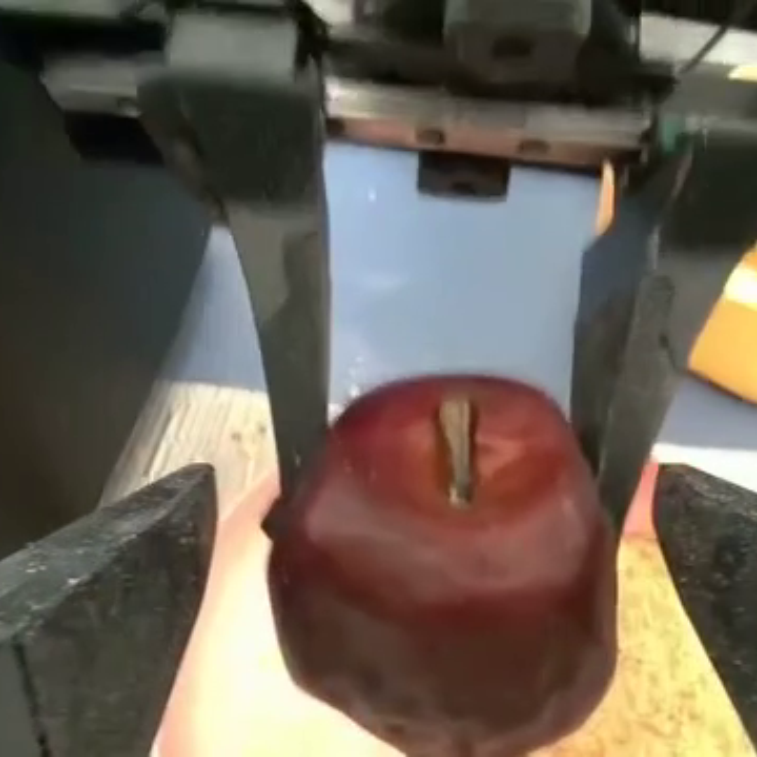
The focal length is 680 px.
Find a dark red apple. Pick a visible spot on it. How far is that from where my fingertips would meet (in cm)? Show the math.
Where the fingertips would meet: at (440, 504), depth ≈ 11.0 cm
Dark red apple: at (444, 535), depth ≈ 9.4 cm
Forward = object depth − fingertip depth = 9.4 − 11.0 = -1.6 cm
Right of the fingertips ≈ -0.1 cm
Down from the fingertips ≈ 0.2 cm
Distance = √(forward² + right² + down²) = √((-1.6)² + (-0.1)² + 0.2²) = 1.6 cm
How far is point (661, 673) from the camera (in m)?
0.199
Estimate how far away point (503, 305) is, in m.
0.341
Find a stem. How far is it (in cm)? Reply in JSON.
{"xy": [453, 411], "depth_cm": 10.9}
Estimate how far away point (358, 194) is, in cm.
39.8
